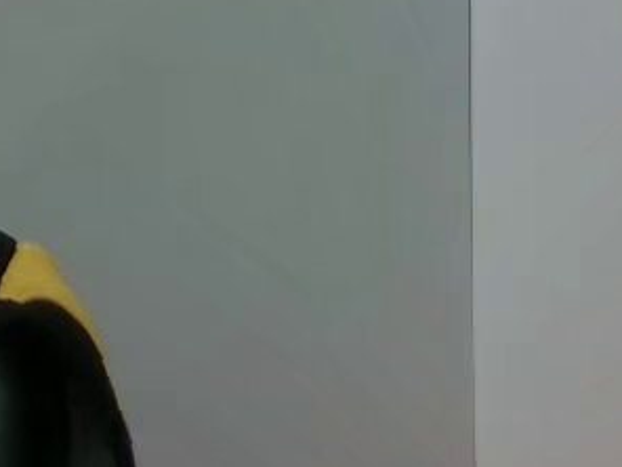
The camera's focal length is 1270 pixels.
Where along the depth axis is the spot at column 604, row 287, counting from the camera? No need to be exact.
33 inches
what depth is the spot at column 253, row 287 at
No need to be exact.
34 inches
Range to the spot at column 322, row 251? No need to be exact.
35 inches
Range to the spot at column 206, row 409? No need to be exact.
33 inches
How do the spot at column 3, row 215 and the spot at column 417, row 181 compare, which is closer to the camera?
The spot at column 3, row 215
